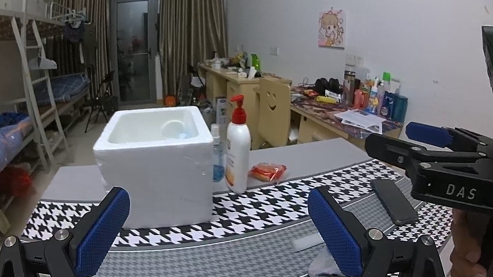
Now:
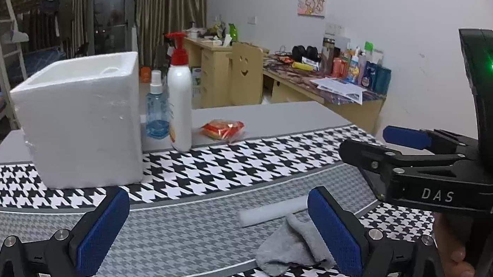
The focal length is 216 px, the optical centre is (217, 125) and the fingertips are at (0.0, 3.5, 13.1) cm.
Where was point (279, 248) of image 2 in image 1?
[324, 264]
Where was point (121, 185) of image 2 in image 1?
[193, 224]
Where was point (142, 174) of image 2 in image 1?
[210, 215]
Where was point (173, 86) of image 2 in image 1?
[235, 142]
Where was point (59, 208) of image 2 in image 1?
[138, 246]
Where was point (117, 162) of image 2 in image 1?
[192, 206]
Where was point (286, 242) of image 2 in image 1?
[329, 260]
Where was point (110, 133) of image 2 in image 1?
[191, 185]
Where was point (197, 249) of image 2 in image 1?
[265, 270]
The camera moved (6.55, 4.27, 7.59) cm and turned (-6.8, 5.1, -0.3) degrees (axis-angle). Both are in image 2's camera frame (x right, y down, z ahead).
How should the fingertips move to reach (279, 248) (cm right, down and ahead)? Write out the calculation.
In image 1: (324, 264)
Lens distortion: too large to triangulate
Depth ~ 20.0 cm
Right of the camera ~ 6.7 cm
Down from the camera ~ 13.3 cm
Offset = (right, down, depth) - fingertips = (6.7, 13.3, 20.0) - (0.0, 3.5, 13.1) = (6.7, 9.8, 6.9) cm
Between the fingers? no
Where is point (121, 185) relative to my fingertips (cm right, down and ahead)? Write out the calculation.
In image 1: (193, 224)
Lens distortion: too large to triangulate
Depth ~ 28.6 cm
Right of the camera ~ -14.2 cm
Down from the camera ~ 8.9 cm
Offset = (right, down, depth) - fingertips = (-14.2, 8.9, 28.6) - (0.0, 3.5, 13.1) = (-14.2, 5.4, 15.5) cm
Between the fingers? no
